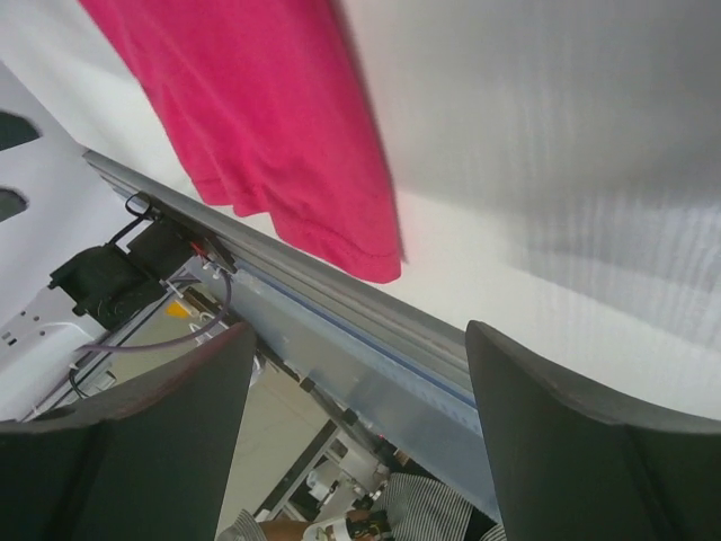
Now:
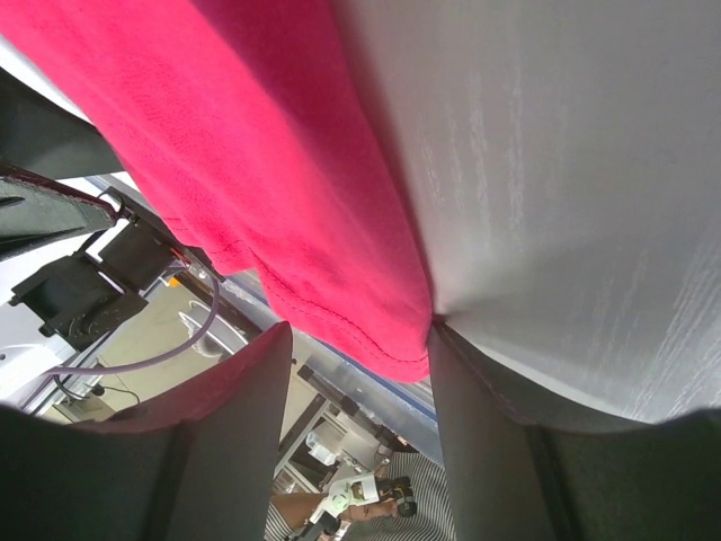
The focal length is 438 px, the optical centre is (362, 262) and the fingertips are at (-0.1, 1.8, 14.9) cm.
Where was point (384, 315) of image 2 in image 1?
[359, 213]
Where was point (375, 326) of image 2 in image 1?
[353, 226]
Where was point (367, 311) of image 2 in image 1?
[347, 215]
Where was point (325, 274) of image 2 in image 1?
[317, 191]
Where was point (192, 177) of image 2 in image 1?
[224, 116]
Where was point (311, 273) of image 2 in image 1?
[308, 193]
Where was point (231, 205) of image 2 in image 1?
[251, 142]
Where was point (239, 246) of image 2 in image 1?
[255, 189]
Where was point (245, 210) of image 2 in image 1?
[261, 144]
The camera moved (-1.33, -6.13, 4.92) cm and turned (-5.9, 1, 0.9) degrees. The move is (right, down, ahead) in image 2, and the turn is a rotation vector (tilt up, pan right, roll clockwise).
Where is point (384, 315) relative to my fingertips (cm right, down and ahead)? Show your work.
In image 1: (359, 213)
Lens distortion: small
With the camera's turn undone = (359, 213) rotated by (5.9, -1, -0.9) degrees = (350, 167)
Parallax in y = 167 − 315 = -148 px
Pixels from centre = 167 − 262 = -95 px
Depth = (focal length × move down − pixels from centre × move ahead) ÷ parallax = (438 × (-6.13) − (-95) × 4.92) ÷ (-148) = (-2684.94 − (-467.4)) ÷ (-148) = -2217.54 ÷ (-148) = 15.0 cm
Right of the camera = (x − centre x) × depth ÷ focal length = (384 − 362) × 15.0 ÷ 438 = 0.8 cm
Down from the camera = (y − centre y) × depth ÷ focal length = (315 − 262) × 15.0 ÷ 438 = 1.8 cm
Offset = (right, down, depth) − fingertips = (0.8, 1.8, 15.0) − (-0.1, 1.8, 14.9) = (0.9, 0.0, 0.1) cm
Between the fingers? yes
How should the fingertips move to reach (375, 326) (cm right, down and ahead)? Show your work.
In image 1: (353, 226)
Lens distortion: small
With the camera's turn undone = (353, 226) rotated by (5.9, -1, -0.9) degrees = (344, 180)
Parallax in y = 180 − 326 = -146 px
Pixels from centre = 180 − 262 = -82 px
Depth = (focal length × move down − pixels from centre × move ahead) ÷ parallax = (438 × (-6.13) − (-82) × 4.92) ÷ (-146) = (-2684.94 − (-403.44)) ÷ (-146) = -2281.5 ÷ (-146) = 15.6 cm
Right of the camera = (x − centre x) × depth ÷ focal length = (375 − 362) × 15.6 ÷ 438 = 0.5 cm
Down from the camera = (y − centre y) × depth ÷ focal length = (326 − 262) × 15.6 ÷ 438 = 2.3 cm
Offset = (right, down, depth) − fingertips = (0.5, 2.3, 15.6) − (-0.1, 1.8, 14.9) = (0.6, 0.5, 0.7) cm
Between the fingers? yes
